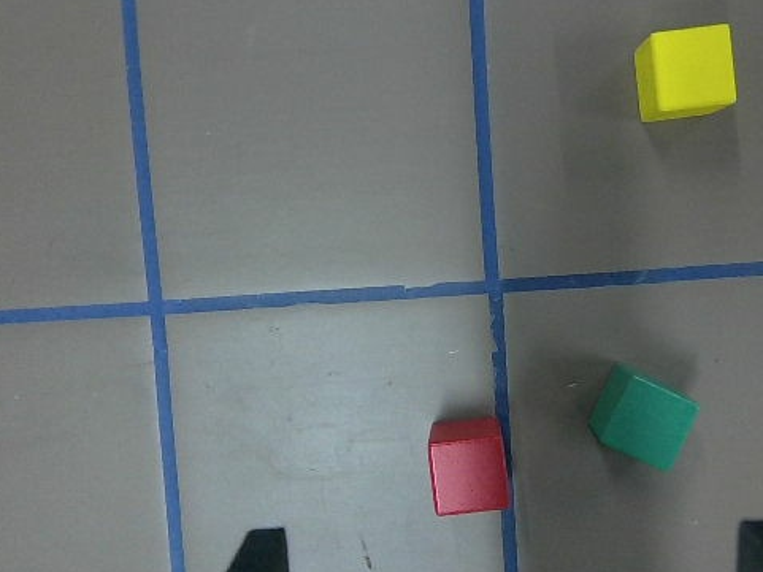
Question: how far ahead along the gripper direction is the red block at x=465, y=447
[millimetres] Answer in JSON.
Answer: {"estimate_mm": 304}

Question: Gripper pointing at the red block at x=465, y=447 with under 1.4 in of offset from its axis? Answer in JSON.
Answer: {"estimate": false}

